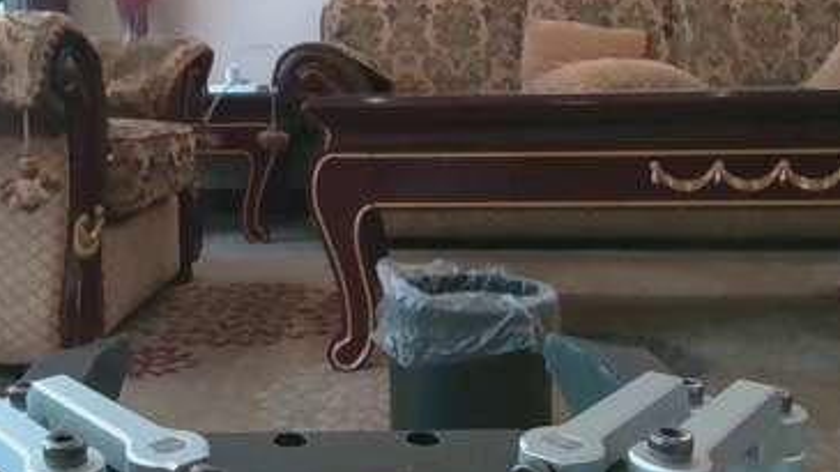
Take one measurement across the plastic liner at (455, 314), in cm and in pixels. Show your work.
True size ≈ 22.7 cm
Opposite edges: (378, 314), (555, 314)
Size in the image = 555 − 378 = 177 px
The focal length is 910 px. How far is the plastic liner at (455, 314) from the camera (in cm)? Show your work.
Depth = focal length × true size / size in the image = 910 × 22.7 / 177 = 116.7 cm
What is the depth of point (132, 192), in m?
1.86
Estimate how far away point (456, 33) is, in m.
3.46
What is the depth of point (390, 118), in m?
1.66
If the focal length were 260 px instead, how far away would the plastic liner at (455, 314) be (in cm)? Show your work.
Depth = focal length × true size / size in the image = 260 × 22.7 / 177 = 33.3 cm
